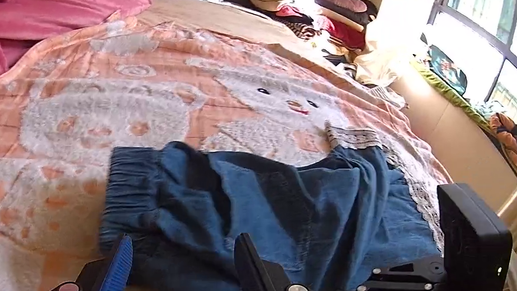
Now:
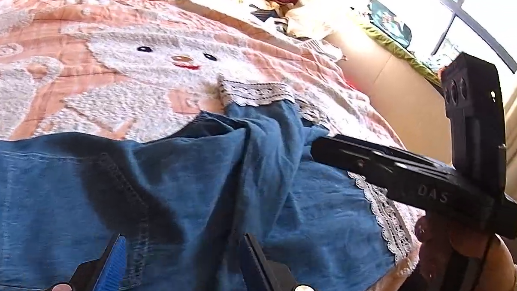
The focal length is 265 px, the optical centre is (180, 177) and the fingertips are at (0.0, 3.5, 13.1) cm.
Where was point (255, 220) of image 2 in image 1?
[366, 232]
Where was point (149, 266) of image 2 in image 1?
[310, 256]
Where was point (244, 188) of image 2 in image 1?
[362, 208]
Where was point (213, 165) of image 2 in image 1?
[347, 188]
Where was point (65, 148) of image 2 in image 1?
[246, 164]
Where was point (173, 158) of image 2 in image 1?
[324, 180]
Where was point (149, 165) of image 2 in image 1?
[309, 184]
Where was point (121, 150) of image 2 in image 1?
[291, 171]
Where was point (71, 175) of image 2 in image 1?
[256, 183]
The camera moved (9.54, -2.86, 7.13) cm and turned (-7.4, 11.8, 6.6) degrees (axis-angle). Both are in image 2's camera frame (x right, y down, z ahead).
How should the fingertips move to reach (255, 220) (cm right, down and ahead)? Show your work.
Match in image 1: (366, 232)
Lens distortion: too large to triangulate
Depth by eye ≈ 20.6 cm
Right of the camera ≈ 6.1 cm
Down from the camera ≈ 3.5 cm
From the fingertips = (right, down, depth) − fingertips = (6.1, 3.5, 20.6) − (0.0, 3.5, 13.1) = (6.1, 0.0, 7.5) cm
Would closing now pinch that exact spot? no
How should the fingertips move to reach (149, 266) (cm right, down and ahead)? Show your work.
Match in image 1: (310, 256)
Lens distortion: too large to triangulate
Depth by eye ≈ 16.4 cm
Right of the camera ≈ -2.0 cm
Down from the camera ≈ 5.8 cm
From the fingertips = (right, down, depth) − fingertips = (-2.0, 5.8, 16.4) − (0.0, 3.5, 13.1) = (-2.0, 2.3, 3.3) cm
Would closing now pinch that exact spot? no
